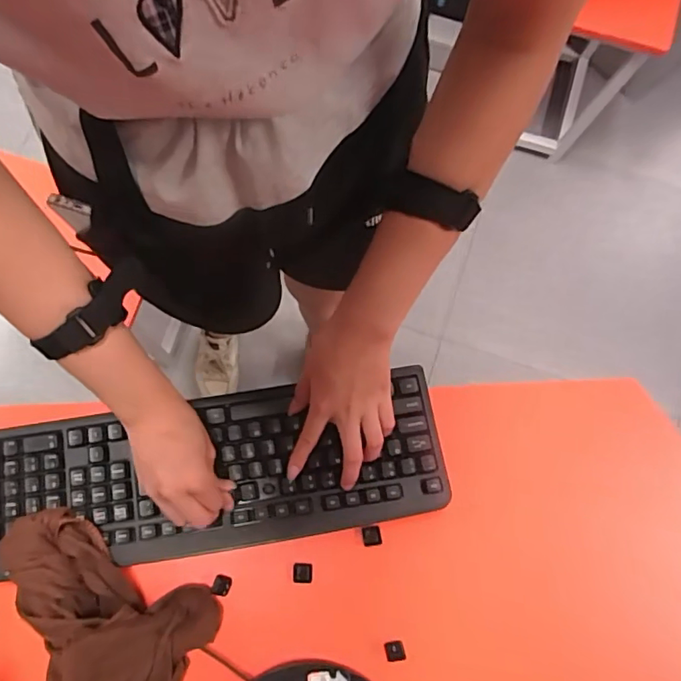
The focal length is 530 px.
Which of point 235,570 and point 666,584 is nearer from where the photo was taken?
point 235,570

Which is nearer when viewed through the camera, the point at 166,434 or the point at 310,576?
the point at 166,434

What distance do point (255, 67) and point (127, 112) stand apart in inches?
2.94

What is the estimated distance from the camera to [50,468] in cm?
47.3

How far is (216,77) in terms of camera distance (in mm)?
274

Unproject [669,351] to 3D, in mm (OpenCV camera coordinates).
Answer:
(739, 32, 1290)

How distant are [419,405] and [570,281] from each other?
1.12 metres

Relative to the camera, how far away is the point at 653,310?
4.456 feet

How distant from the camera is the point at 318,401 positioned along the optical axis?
0.45 meters

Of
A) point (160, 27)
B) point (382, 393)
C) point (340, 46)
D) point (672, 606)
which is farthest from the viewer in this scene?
point (672, 606)

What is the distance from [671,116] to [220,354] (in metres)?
1.49

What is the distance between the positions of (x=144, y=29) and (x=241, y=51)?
53 mm

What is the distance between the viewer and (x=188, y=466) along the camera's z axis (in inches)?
15.91

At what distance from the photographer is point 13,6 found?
0.21 m

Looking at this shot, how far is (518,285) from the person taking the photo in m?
1.52

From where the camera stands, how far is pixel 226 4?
0.24 m

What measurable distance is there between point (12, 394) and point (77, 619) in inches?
45.68

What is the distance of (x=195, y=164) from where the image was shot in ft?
1.16

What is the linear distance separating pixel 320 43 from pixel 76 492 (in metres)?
0.42

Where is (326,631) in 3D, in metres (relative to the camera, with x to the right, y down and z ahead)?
(-0.014, 0.272, 0.479)

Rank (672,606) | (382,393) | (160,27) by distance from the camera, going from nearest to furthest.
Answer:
(160,27) < (382,393) < (672,606)

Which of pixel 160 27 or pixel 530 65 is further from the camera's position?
pixel 530 65

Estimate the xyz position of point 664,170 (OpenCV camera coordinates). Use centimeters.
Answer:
(90.3, -47.1, 163.2)
